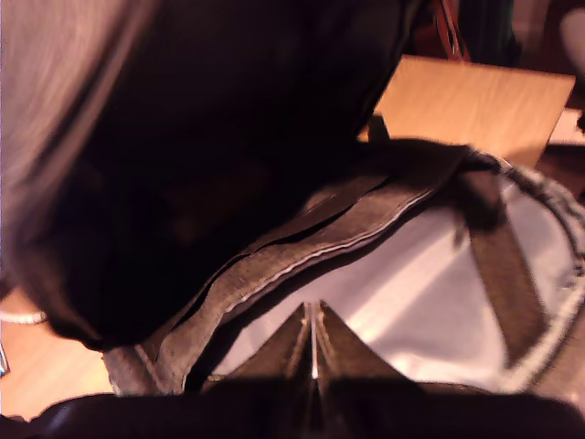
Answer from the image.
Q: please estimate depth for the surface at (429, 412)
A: 2.1 inches
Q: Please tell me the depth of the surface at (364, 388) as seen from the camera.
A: 3.1 inches
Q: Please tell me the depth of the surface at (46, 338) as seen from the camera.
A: 21.4 inches
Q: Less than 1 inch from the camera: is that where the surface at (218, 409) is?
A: No
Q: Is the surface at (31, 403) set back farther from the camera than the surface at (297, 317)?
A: Yes
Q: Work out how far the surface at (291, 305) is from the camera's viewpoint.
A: 11.7 inches
